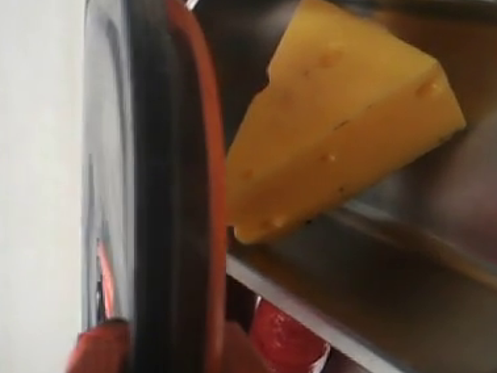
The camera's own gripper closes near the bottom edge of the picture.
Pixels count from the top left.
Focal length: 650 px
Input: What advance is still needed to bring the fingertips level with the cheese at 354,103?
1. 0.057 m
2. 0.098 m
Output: 1.
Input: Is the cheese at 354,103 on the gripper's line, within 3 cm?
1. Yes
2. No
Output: 2.
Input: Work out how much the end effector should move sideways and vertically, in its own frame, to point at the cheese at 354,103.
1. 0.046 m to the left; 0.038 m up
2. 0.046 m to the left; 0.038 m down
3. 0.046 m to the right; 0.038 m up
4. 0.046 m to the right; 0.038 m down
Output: 3.
